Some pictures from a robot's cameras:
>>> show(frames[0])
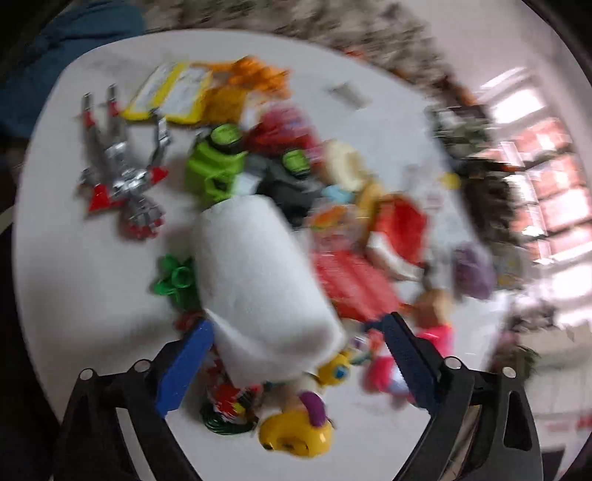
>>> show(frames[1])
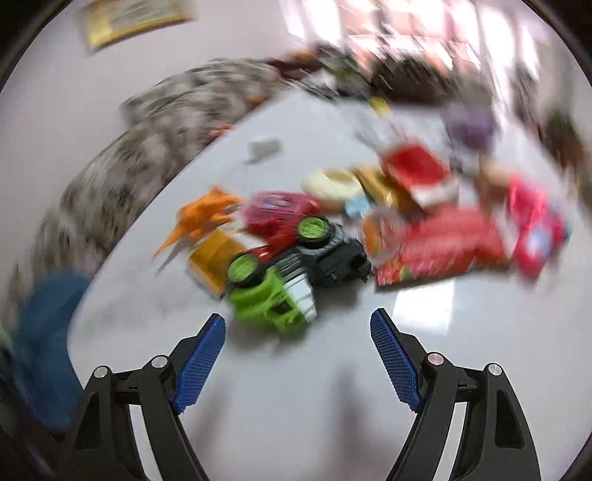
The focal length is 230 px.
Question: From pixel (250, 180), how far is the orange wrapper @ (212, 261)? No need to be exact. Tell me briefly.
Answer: Straight-line distance, pixel (250, 180) to the orange wrapper @ (212, 261): 14 cm.

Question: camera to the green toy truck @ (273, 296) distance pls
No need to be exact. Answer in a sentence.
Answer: The distance between the camera and the green toy truck @ (273, 296) comes out to 14 cm.

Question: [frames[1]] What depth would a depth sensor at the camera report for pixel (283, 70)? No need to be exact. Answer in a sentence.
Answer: The camera sees pixel (283, 70) at a depth of 219 cm.

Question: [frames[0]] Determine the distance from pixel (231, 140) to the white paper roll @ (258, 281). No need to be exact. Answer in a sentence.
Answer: Taking depth into account, pixel (231, 140) and the white paper roll @ (258, 281) are 10 cm apart.

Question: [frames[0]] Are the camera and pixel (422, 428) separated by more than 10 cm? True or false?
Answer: True

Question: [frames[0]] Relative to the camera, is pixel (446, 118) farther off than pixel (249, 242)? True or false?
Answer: True

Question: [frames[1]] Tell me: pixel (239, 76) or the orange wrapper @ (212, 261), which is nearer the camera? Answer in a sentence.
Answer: Checking pixel (239, 76) against the orange wrapper @ (212, 261), the one with less depth is the orange wrapper @ (212, 261).

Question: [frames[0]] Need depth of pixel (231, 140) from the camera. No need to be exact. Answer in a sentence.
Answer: The z-distance from the camera to pixel (231, 140) is 14 cm.

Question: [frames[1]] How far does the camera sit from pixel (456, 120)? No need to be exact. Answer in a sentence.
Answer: As far as I can tell, pixel (456, 120) is 24 cm from the camera.

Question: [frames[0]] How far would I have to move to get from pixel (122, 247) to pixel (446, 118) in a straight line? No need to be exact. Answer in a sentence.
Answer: In the real scene, pixel (122, 247) and pixel (446, 118) are separated by 81 cm, point to point.

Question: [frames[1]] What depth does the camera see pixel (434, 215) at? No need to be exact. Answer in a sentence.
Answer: Measured from the camera, pixel (434, 215) is 18 cm away.

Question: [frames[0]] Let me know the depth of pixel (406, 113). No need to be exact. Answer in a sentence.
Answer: The distance from the camera to pixel (406, 113) is 37 cm.

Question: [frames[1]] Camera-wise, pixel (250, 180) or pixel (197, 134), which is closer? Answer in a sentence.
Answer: In the comparison between pixel (250, 180) and pixel (197, 134), the closer to the camera is pixel (250, 180).

